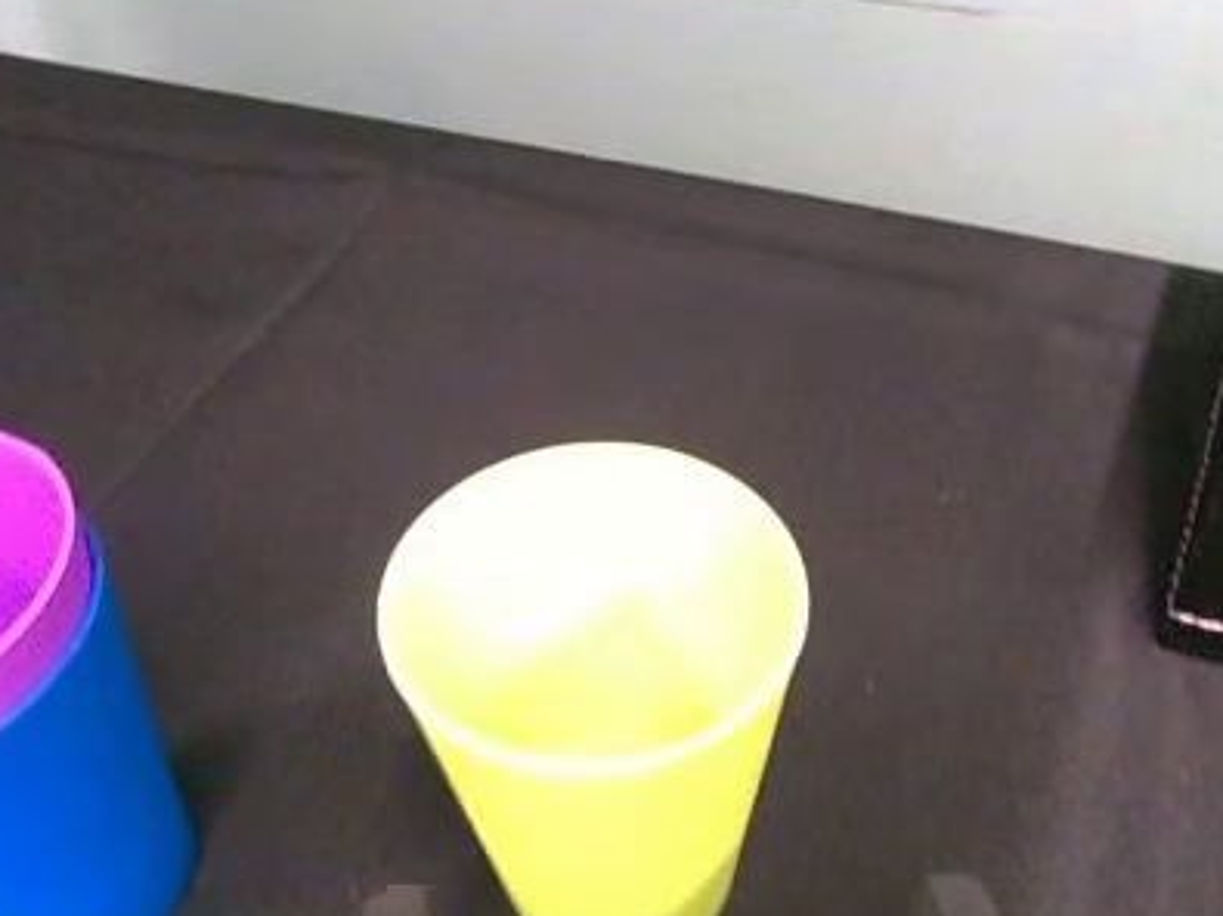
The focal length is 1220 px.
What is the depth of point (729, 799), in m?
0.182
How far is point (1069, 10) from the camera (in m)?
0.574
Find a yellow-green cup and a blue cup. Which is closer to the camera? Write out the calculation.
Yellow-green cup: pixel (596, 601), depth ≈ 21.7 cm
Blue cup: pixel (44, 846), depth ≈ 19.4 cm
Comparison: 19.4 < 21.7
Answer: blue cup
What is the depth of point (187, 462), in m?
0.331
